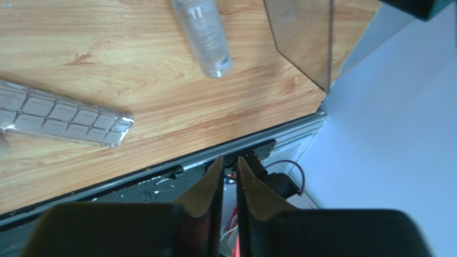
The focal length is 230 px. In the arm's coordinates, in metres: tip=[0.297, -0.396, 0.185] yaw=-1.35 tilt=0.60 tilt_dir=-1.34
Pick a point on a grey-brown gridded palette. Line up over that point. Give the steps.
Grey-brown gridded palette: at (64, 115)
Where the gripper would land: (140, 45)
Gap right in the image ≈ -0.096 m
Gap up in the image ≈ -0.043 m
Image right, in the arm's axes = (cos(yaw), sin(yaw)) = (cos(-1.35), sin(-1.35)) = (0.219, -0.976)
Image up, in the arm's axes = (-sin(yaw), cos(yaw)) = (0.976, 0.219)
Move = gap right × image right + gap up × image up = -0.096 × (0.219, -0.976) + (-0.043) × (0.976, 0.219) = (-0.063, 0.084) m
Target = tip + move = (0.297, -0.396) + (-0.063, 0.084) = (0.234, -0.312) m
Length of the move = √((-0.063)² + 0.084²) = 0.105 m
Already lined up (within 0.02 m)? 0.105 ≥ 0.02, so no
